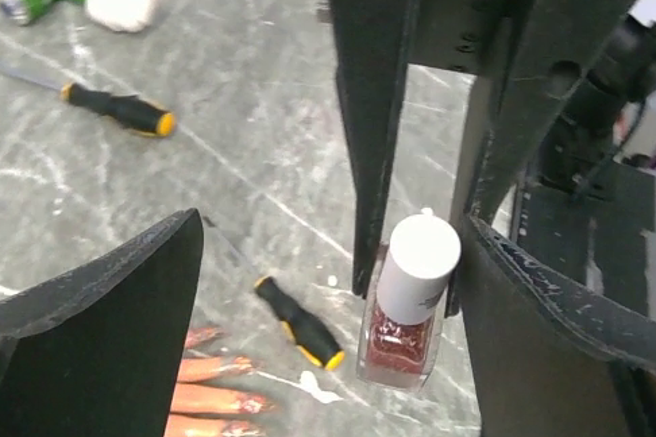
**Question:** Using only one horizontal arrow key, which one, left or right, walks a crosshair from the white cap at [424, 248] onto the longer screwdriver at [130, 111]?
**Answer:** Left.

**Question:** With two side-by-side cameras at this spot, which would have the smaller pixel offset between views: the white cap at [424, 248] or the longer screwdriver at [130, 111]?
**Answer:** The longer screwdriver.

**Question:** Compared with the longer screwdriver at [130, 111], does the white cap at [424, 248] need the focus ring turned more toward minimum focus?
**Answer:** Yes.

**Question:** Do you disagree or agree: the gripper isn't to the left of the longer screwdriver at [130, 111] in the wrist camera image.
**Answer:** Agree.

